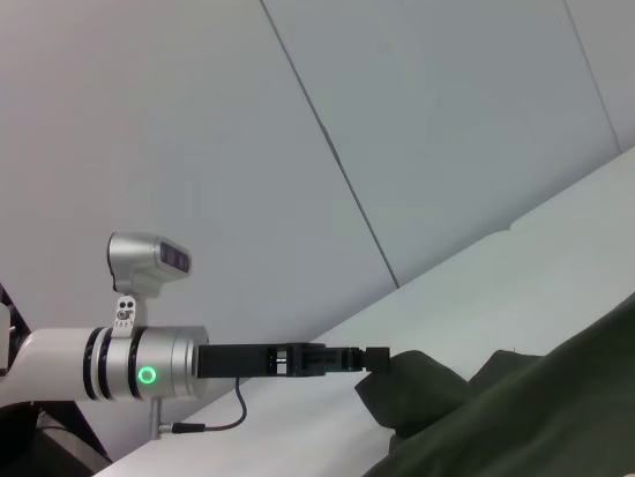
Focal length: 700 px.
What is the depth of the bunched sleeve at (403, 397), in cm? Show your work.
Physical span ≈ 7.6 cm
Opposite edges: (375, 419), (446, 366)
Apparent span = √((446 − 375)² + (419 − 366)²) = 89 px
Depth = focal length × physical span / apparent span = 700 × 7.6 / 89 = 59.8 cm
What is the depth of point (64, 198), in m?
0.75
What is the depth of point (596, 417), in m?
0.47
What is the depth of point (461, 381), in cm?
57.5
